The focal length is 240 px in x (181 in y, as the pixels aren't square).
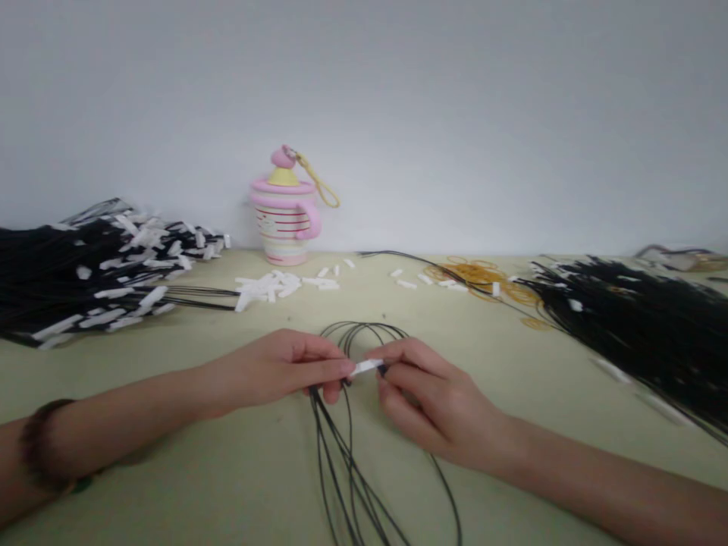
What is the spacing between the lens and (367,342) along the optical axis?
0.886 ft

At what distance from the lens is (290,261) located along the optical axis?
0.40 metres

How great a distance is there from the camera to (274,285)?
340 mm

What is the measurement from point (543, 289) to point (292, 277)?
1.399 ft

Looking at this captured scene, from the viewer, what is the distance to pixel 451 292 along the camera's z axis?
39.6 cm

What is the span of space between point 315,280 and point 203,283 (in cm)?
15.5

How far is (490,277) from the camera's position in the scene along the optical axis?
467mm

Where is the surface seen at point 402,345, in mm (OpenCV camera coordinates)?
(30, 75, 190)

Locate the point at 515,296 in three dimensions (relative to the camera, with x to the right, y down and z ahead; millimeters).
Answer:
(245, 51, 412)

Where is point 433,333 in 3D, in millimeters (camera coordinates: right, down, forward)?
(84, 98, 301)

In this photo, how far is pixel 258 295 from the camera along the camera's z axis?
31.1 cm

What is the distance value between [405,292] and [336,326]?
0.453 ft

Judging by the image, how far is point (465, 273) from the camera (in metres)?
0.47

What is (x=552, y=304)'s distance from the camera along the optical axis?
1.321 ft

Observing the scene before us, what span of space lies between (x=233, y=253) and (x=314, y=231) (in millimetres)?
203

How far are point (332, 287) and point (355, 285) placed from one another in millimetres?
38

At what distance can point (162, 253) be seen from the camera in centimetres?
33.8

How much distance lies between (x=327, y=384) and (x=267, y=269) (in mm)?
262
